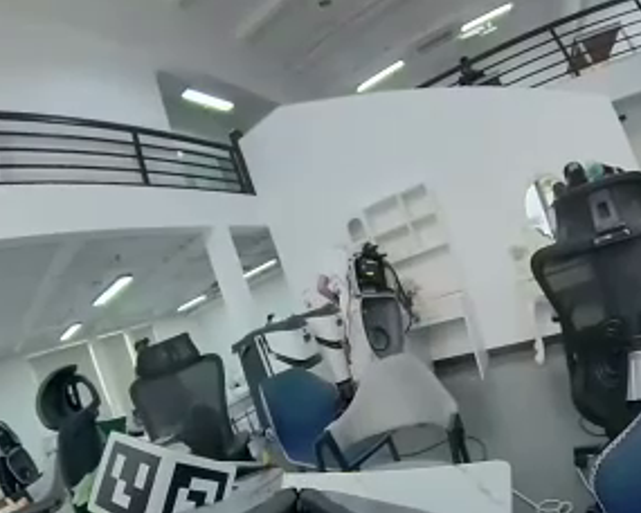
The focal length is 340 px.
Input: Could you figure out which of the spot at (x=307, y=212) and the spot at (x=405, y=70) is farther away? Use a full sentence.
Output: Between the spot at (x=405, y=70) and the spot at (x=307, y=212), the one that lies farther from the camera is the spot at (x=405, y=70).
Input: Could you figure out which of the spot at (x=576, y=442) and the spot at (x=500, y=424) is farther away? Use a full sentence.
Output: Between the spot at (x=500, y=424) and the spot at (x=576, y=442), the one that lies farther from the camera is the spot at (x=500, y=424).
Input: Could you figure out which of the spot at (x=208, y=320) and the spot at (x=484, y=131) is farther away? Use a full sentence.
Output: Between the spot at (x=484, y=131) and the spot at (x=208, y=320), the one that lies farther from the camera is the spot at (x=208, y=320).
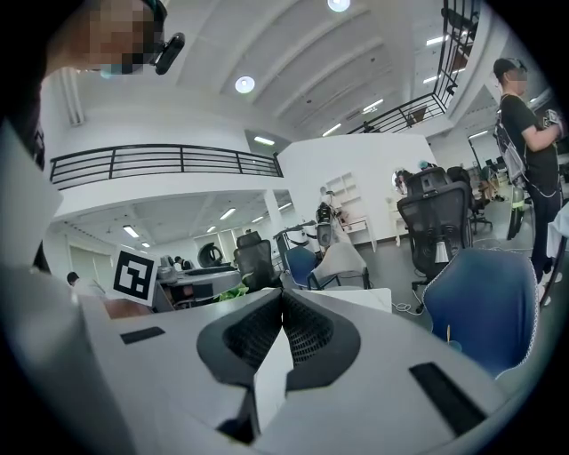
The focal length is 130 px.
Input: Could you figure out which of the spot at (x=295, y=233) and the spot at (x=230, y=240) is farther away? Use a full sentence.
Output: Between the spot at (x=230, y=240) and the spot at (x=295, y=233), the one that lies farther from the camera is the spot at (x=230, y=240).
Input: Could you figure out which of the spot at (x=336, y=194) and the spot at (x=384, y=293) is farther away? Use a full sentence.
Output: Between the spot at (x=384, y=293) and the spot at (x=336, y=194), the one that lies farther from the camera is the spot at (x=336, y=194).
Input: Could you figure out which of the spot at (x=362, y=204) and the spot at (x=300, y=208) is farther away? Use a full sentence.
Output: Between the spot at (x=300, y=208) and the spot at (x=362, y=204), the one that lies farther from the camera is the spot at (x=300, y=208).
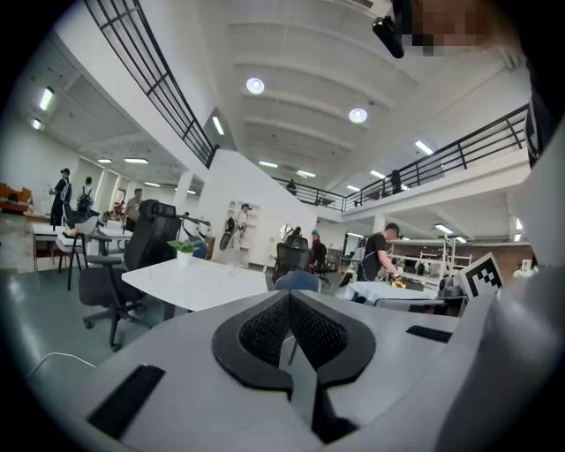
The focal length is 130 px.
Input: Could you figure out which of the spot at (x=290, y=199) and the spot at (x=316, y=207) is farther away? Use a full sentence.
Output: Between the spot at (x=316, y=207) and the spot at (x=290, y=199), the one that lies farther from the camera is the spot at (x=316, y=207).
Input: Could you figure out which of the spot at (x=212, y=274) and the spot at (x=350, y=149) is farther away? Use a full sentence.
Output: Between the spot at (x=350, y=149) and the spot at (x=212, y=274), the one that lies farther from the camera is the spot at (x=350, y=149).
Input: Could you figure out which of the spot at (x=329, y=127) and the spot at (x=343, y=238) is farther away? Use a full sentence.
Output: Between the spot at (x=343, y=238) and the spot at (x=329, y=127), the one that lies farther from the camera is the spot at (x=343, y=238).
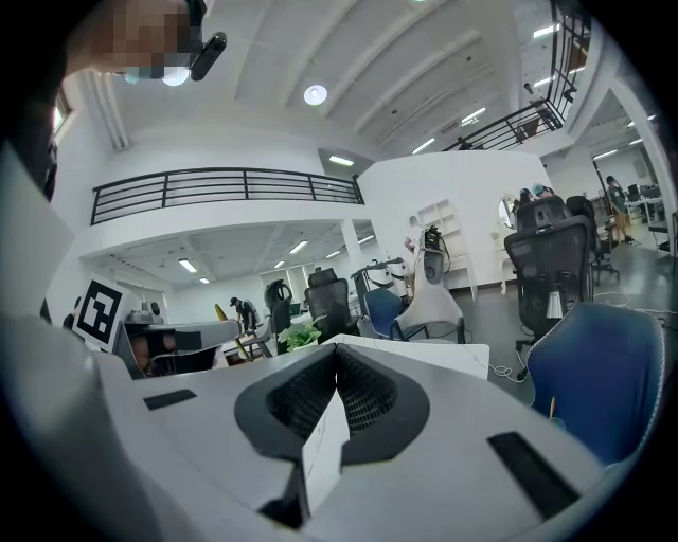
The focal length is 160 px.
Input: Could you figure out which of the spot at (x=394, y=259) and the spot at (x=298, y=286) is farther away? Use a full sentence.
Output: Between the spot at (x=298, y=286) and the spot at (x=394, y=259), the one that lies farther from the camera is the spot at (x=298, y=286).
Input: Could you figure out which of the spot at (x=392, y=203) and the spot at (x=345, y=263) is farther away? Use a full sentence.
Output: Between the spot at (x=345, y=263) and the spot at (x=392, y=203), the one that lies farther from the camera is the spot at (x=345, y=263).
Input: Could you figure out which of the spot at (x=272, y=181) and the spot at (x=486, y=249) is farther away? Use a full sentence.
Output: Between the spot at (x=486, y=249) and the spot at (x=272, y=181), the one that lies farther from the camera is the spot at (x=272, y=181).
